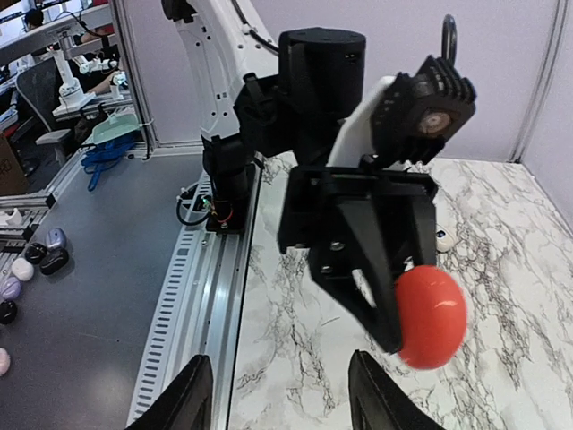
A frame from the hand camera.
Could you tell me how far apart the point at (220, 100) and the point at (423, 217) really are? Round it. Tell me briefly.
approx 35 cm

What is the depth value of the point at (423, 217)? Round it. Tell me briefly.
Roughly 16 cm from the viewpoint.

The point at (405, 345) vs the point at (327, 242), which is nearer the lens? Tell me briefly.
The point at (405, 345) is nearer.

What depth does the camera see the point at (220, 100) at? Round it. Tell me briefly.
42 cm from the camera.

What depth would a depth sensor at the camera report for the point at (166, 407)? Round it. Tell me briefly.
6 cm from the camera.

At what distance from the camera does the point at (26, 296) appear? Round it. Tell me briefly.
The depth is 42 cm.

